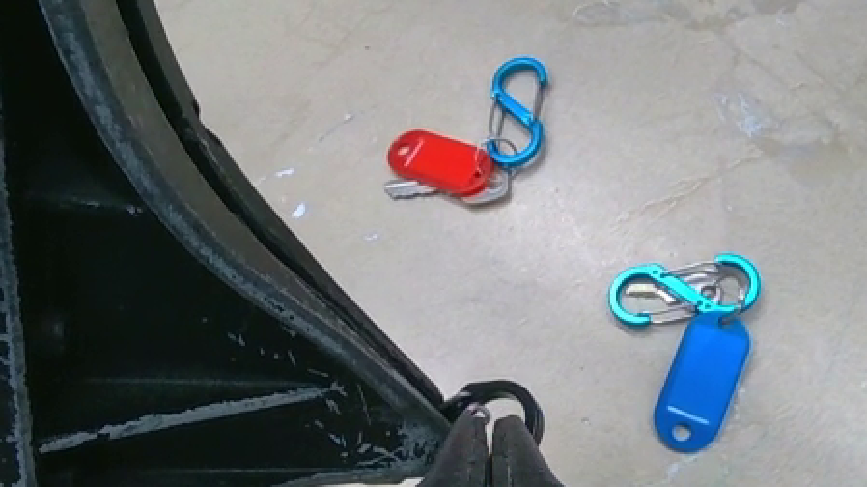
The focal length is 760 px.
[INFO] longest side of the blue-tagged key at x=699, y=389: 4.9 centimeters
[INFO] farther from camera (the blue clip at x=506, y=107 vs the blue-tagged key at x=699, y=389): the blue clip
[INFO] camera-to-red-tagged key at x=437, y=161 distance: 30.8 centimeters
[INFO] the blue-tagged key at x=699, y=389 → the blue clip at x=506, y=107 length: 14.0 centimeters
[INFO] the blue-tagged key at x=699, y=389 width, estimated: 2.2 centimeters
